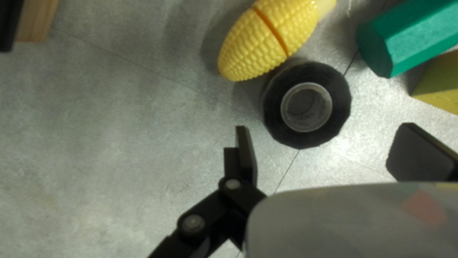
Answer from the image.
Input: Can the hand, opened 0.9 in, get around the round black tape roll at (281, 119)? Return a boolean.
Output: False
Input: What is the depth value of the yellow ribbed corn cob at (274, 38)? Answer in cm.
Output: 14.2 cm
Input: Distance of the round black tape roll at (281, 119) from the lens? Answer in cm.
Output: 16.3 cm
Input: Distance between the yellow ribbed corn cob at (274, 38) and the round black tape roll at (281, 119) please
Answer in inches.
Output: 1.9 in
